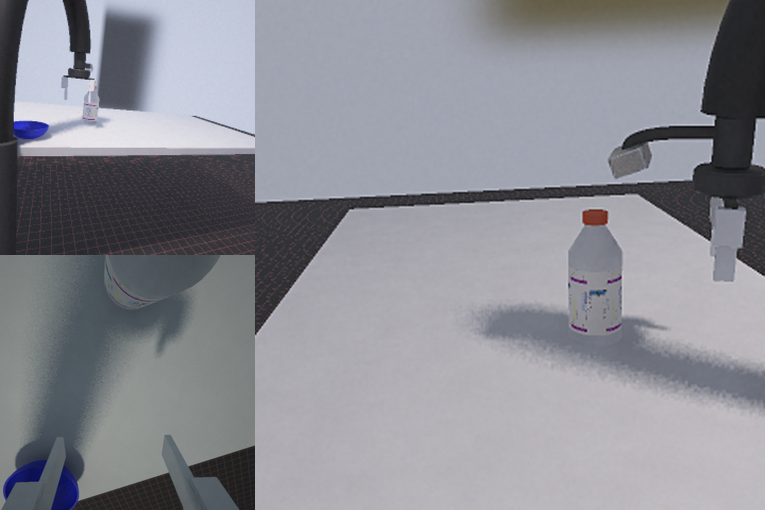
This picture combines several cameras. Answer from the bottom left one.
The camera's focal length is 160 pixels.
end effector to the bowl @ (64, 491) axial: 8.9 cm
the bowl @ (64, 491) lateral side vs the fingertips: left
